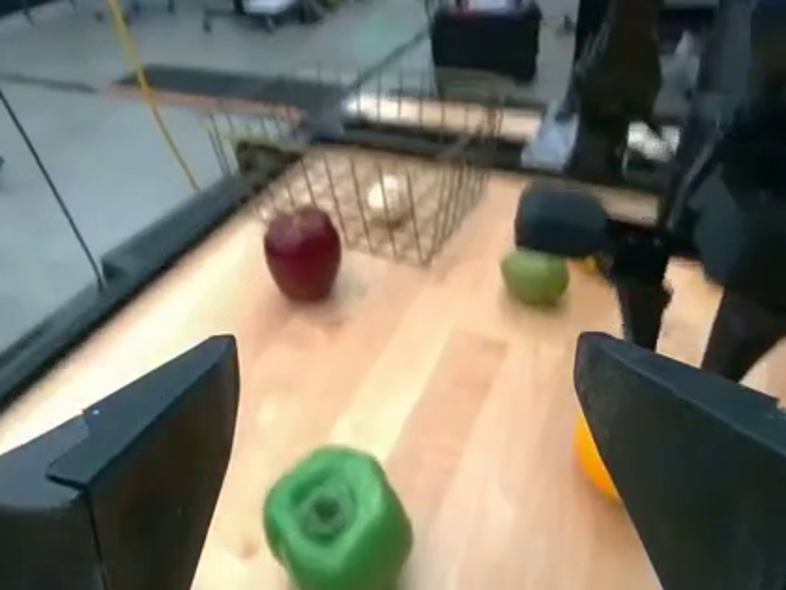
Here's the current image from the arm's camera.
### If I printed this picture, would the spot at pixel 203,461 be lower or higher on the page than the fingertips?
In the picture, the spot at pixel 203,461 appears lower than the fingertips.

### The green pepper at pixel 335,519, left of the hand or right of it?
Left, I think.

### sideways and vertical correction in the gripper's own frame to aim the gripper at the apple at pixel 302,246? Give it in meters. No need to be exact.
It's 0.05 m left and 0.11 m down.

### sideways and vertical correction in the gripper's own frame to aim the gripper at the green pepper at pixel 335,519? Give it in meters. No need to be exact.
Go 0.02 m left and 0.18 m down.

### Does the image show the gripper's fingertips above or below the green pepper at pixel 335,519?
In the image, the gripper's fingertips are above the green pepper at pixel 335,519.

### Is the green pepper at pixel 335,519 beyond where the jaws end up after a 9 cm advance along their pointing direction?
yes

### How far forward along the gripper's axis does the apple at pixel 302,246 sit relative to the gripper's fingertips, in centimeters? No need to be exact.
About 41 cm along the axis.

